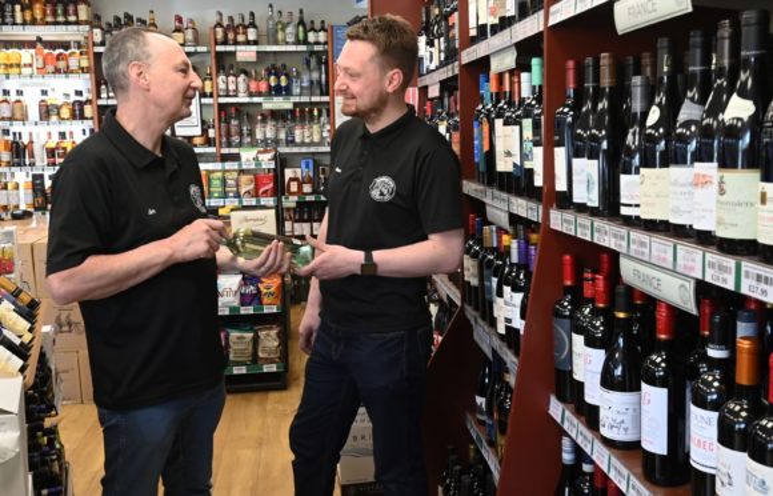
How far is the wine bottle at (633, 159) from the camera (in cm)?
158.2
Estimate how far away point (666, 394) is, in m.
1.492
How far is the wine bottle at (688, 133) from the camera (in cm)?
140.7
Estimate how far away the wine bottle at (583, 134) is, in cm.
175.5
